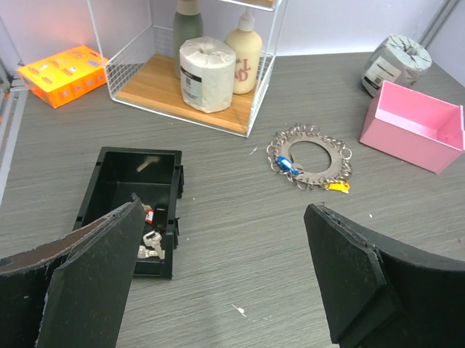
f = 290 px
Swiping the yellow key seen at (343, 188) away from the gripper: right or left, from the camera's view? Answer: Right.
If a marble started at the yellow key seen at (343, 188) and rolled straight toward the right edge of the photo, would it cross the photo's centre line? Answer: No.
